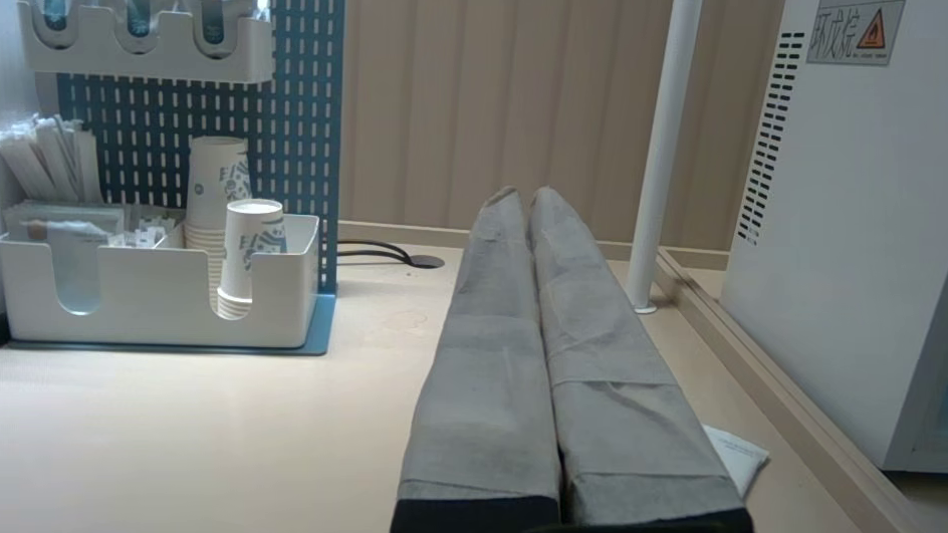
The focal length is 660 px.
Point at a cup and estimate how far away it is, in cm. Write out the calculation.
Pixel: (256, 222)
Endpoints: (225, 247), (284, 252)
Span in pixels = √((284 - 225)² + (252 - 247)²) = 59 px
Physical span ≈ 5.4 cm
Depth = focal length × physical span / span in pixels = 660 × 5.4 / 59 = 60.4 cm
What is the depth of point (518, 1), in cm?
93.3
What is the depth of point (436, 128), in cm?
98.8
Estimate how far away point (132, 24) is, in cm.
58.6
